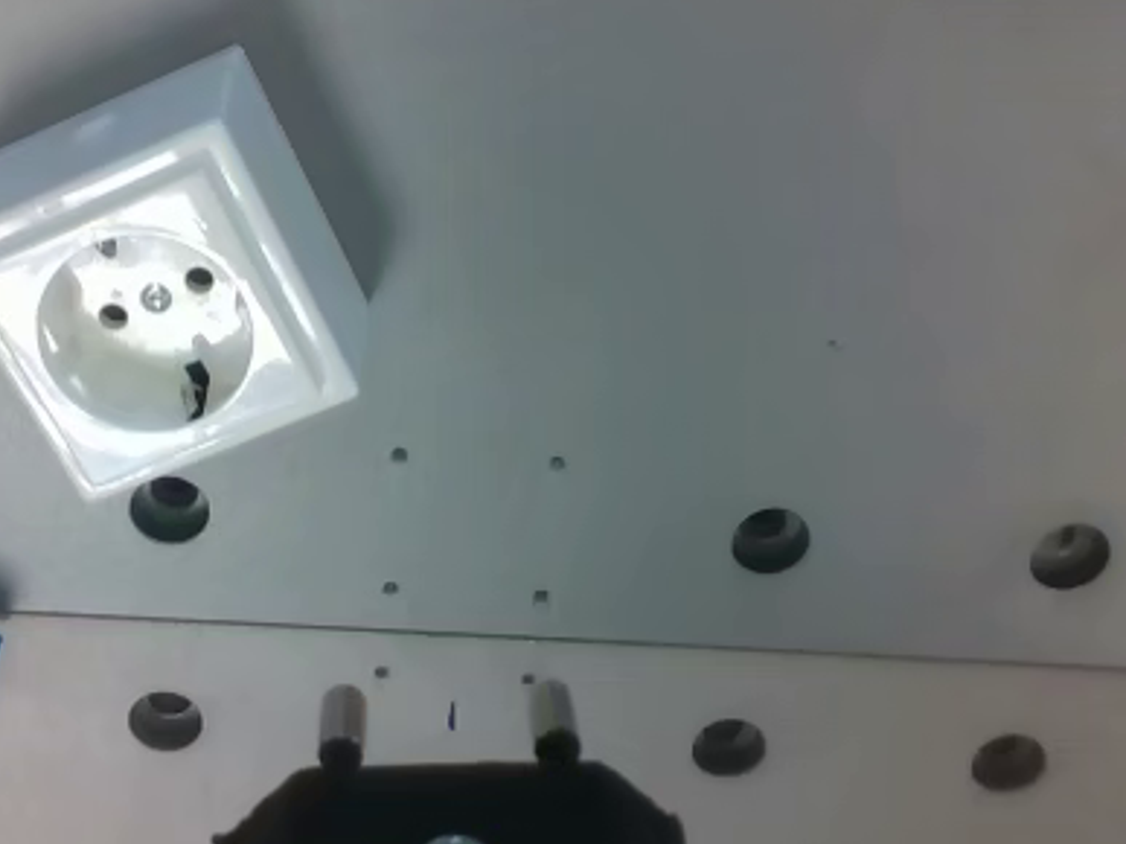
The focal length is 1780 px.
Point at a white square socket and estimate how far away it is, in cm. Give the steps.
Position in the image: (146, 263)
Opposite edges: (71, 120), (231, 443)
Span in the image = sqrt((231 - 71)**2 + (443 - 120)**2) = 360 px
Actual span ~ 7.3 cm
Depth = focal length * actual span / span in the image = 1780 * 7.3 / 360 = 36.1 cm
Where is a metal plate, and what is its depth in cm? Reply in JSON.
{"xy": [760, 114], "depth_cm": 36.5}
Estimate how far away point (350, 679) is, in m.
0.433
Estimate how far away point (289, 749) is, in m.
0.444
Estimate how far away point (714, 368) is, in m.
0.393
